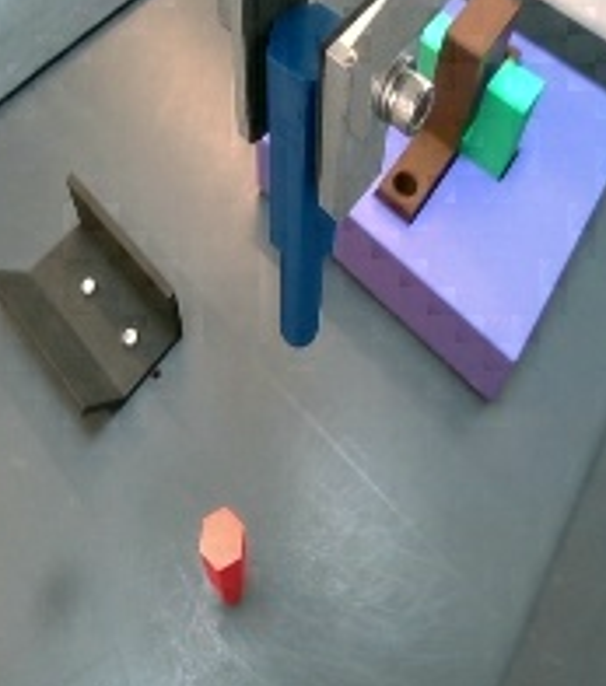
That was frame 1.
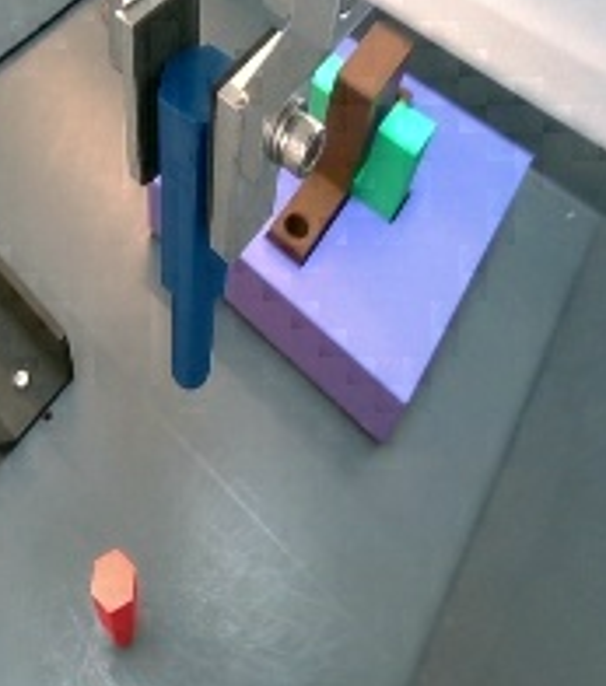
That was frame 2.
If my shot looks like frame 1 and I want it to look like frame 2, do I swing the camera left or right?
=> right
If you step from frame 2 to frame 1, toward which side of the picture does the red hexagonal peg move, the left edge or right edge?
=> right edge
